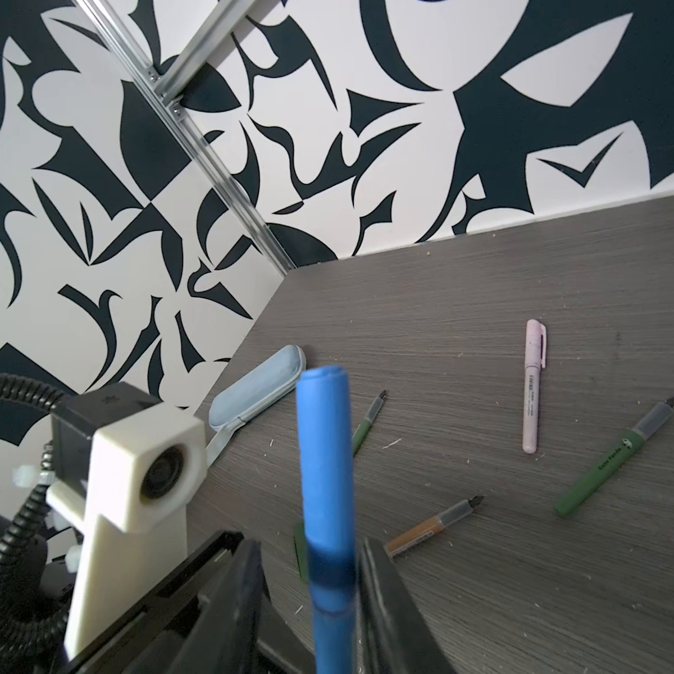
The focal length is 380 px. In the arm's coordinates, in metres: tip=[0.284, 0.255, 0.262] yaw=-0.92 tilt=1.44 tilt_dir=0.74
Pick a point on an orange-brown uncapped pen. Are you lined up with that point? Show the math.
Orange-brown uncapped pen: pixel (433, 524)
Where the gripper would land if it went straight down: (318, 555)
Error right in the picture ≈ -0.041 m (measured in the arm's xy plane; from this camera angle, the point appears right of the landing spot)
Error up in the picture ≈ 0.131 m
Picture right, in the arm's axes = (cos(yaw), sin(yaw)) = (cos(-0.92), sin(-0.92)) = (0.606, -0.796)
Picture up, in the arm's axes = (-sin(yaw), cos(yaw)) = (0.796, 0.606)
Move = error right × picture right + error up × picture up = -0.041 × (0.606, -0.796) + 0.131 × (0.796, 0.606) = (0.079, 0.112) m
New position = tip + move = (0.284, 0.255) + (0.079, 0.112) = (0.363, 0.367) m
Distance to move = √(0.079² + 0.112²) = 0.137 m
Lined up (within 0.02 m)? 0.137 ≥ 0.02, so no
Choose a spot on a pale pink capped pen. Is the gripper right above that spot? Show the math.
Pale pink capped pen: pixel (532, 385)
Where the gripper would land if it went straight down: (318, 555)
Error right in the picture ≈ 0.082 m
Error up in the picture ≈ 0.217 m
Picture right, in the arm's axes = (cos(yaw), sin(yaw)) = (cos(-0.92), sin(-0.92)) = (0.606, -0.796)
Picture up, in the arm's axes = (-sin(yaw), cos(yaw)) = (0.796, 0.606)
Move = error right × picture right + error up × picture up = 0.082 × (0.606, -0.796) + 0.217 × (0.796, 0.606) = (0.222, 0.066) m
New position = tip + move = (0.284, 0.255) + (0.222, 0.066) = (0.506, 0.321) m
Distance to move = √(0.222² + 0.066²) = 0.232 m
Lined up (within 0.02 m)? 0.232 ≥ 0.02, so no
